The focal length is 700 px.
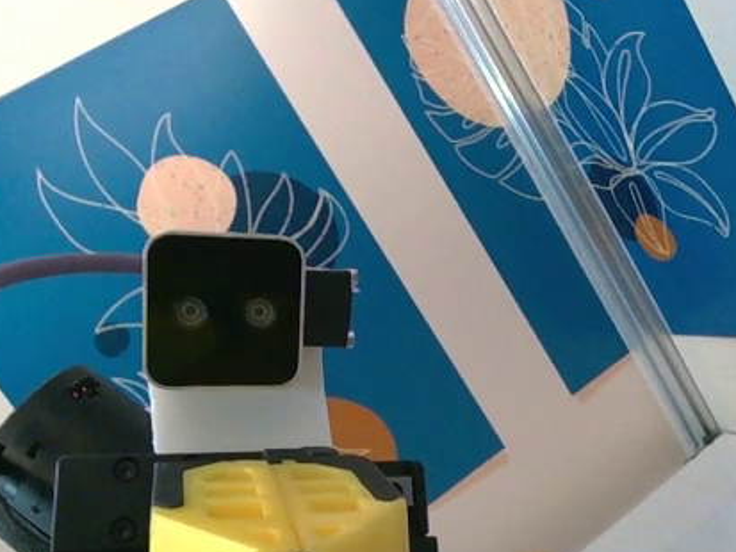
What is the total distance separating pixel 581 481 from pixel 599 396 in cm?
11.0

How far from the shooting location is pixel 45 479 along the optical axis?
0.782 ft

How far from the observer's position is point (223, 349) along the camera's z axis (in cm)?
19.2

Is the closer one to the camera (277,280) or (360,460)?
(360,460)

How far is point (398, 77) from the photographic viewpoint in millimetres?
823

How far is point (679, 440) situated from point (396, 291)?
430mm

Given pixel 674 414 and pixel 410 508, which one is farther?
pixel 674 414

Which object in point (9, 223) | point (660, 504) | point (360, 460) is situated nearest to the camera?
point (360, 460)

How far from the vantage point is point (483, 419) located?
0.82m

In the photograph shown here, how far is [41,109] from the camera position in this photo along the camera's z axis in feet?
2.40

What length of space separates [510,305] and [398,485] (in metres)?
0.66

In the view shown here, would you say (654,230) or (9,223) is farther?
(654,230)

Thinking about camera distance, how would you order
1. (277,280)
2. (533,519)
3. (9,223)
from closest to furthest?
(277,280)
(9,223)
(533,519)

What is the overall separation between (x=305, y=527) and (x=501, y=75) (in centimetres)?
77.5

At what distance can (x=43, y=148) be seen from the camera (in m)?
0.73

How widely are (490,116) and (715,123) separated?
283mm

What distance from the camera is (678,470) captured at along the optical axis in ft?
2.64

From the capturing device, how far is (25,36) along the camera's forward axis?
733mm

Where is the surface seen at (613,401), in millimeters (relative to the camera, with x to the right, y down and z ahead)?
(312, 159, 864)

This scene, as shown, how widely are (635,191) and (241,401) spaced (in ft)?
2.20

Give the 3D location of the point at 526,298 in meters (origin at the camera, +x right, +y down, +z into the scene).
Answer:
(0.193, 0.028, 0.844)

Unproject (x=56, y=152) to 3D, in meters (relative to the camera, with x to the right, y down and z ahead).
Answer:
(-0.315, -0.124, 0.733)

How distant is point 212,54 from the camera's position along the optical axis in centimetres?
77.6
